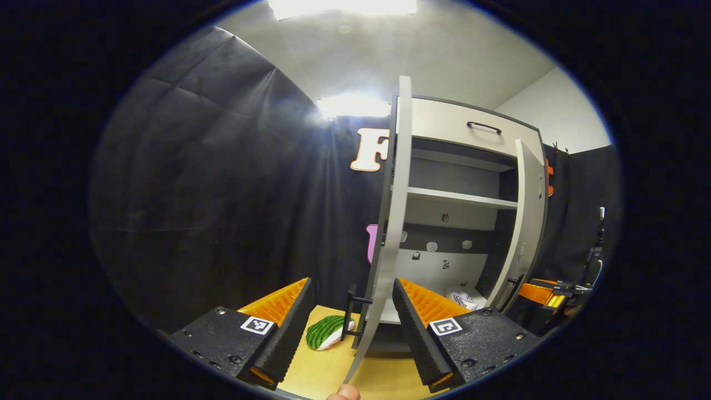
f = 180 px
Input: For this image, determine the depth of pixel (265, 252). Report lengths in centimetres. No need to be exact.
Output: Pixel (265, 252) sits about 61 centimetres away.
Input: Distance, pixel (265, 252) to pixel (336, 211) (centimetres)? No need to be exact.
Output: Close to 49 centimetres.
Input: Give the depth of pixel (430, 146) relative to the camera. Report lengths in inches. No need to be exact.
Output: Depth: 18 inches.
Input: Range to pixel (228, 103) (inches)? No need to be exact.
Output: Estimated at 13 inches.
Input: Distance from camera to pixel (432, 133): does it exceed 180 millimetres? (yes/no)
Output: yes
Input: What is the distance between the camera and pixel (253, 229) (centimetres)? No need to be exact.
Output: It's roughly 54 centimetres from the lens.
